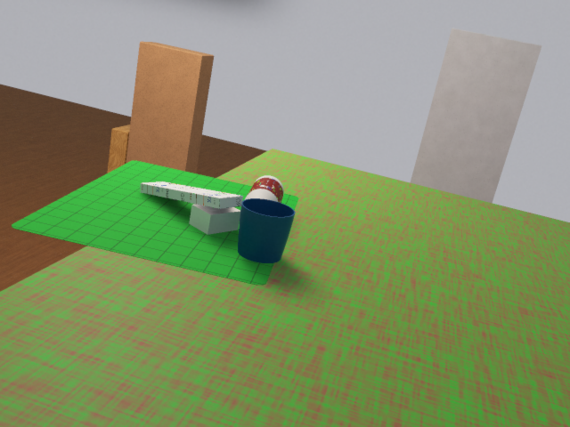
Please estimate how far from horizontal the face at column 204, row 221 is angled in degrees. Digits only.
90

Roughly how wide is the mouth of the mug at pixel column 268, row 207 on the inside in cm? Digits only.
7.4

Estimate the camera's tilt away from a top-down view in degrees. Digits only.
72

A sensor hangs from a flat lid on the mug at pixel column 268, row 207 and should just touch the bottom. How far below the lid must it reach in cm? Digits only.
6.4

